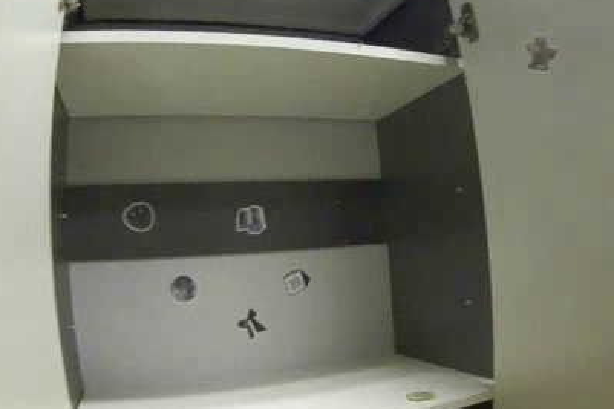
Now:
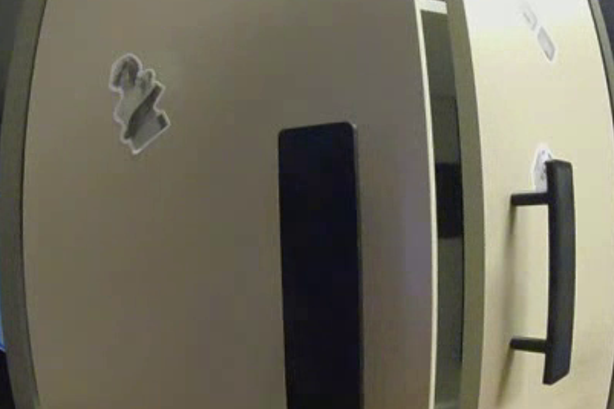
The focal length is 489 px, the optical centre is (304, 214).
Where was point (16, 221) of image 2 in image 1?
moved
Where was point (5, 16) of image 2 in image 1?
out of view
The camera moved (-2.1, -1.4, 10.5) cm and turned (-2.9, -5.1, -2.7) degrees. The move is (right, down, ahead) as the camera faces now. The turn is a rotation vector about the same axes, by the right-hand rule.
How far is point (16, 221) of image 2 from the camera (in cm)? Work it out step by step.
In image 1: it moved, so can't triangulate
Depth by eye ≈ 29.5 cm
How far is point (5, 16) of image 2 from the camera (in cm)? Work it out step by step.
In image 1: out of view, so can't triangulate
Depth by eye ≈ 72.0 cm
